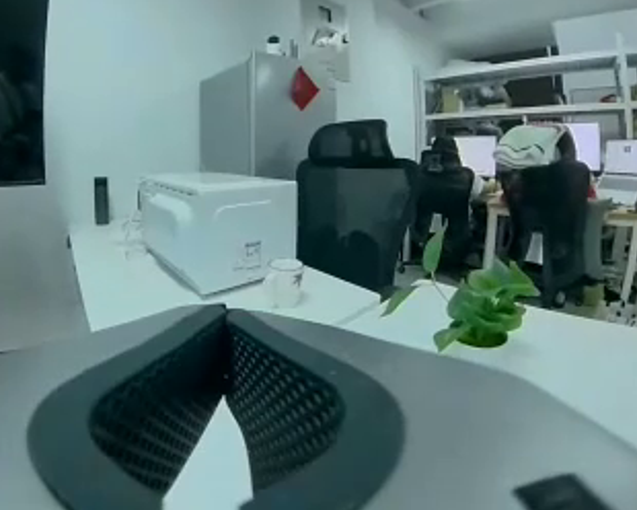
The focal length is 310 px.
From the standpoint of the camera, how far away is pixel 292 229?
84.4 centimetres

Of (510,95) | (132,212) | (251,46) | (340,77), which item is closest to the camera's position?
(132,212)

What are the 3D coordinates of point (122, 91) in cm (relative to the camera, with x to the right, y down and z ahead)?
(-92.1, -74.9, 113.1)

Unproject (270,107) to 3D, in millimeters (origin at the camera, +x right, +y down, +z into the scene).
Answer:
(-178, -589, 1156)

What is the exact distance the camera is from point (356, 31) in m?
1.943

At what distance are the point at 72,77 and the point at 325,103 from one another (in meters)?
1.227

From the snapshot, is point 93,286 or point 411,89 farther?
point 411,89

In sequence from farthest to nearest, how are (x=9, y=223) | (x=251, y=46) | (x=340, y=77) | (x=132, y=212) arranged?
1. (x=340, y=77)
2. (x=251, y=46)
3. (x=132, y=212)
4. (x=9, y=223)

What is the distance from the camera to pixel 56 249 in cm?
114.1

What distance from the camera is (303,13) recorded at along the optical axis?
1544mm

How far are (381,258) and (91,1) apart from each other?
1719mm

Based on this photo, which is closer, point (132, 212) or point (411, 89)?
point (132, 212)

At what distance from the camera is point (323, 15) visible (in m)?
1.672

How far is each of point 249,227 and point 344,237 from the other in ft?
1.769

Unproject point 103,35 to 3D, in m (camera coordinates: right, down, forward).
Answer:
(-0.982, -0.995, 0.967)

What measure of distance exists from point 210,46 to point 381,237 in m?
1.369

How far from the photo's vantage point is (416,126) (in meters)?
3.282

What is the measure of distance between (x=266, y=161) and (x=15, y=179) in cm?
91.4

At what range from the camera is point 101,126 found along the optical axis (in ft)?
3.675

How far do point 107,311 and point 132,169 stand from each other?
1010 millimetres

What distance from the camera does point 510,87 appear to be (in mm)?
3961

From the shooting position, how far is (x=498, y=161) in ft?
4.867

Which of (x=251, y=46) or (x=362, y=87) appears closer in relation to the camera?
(x=251, y=46)
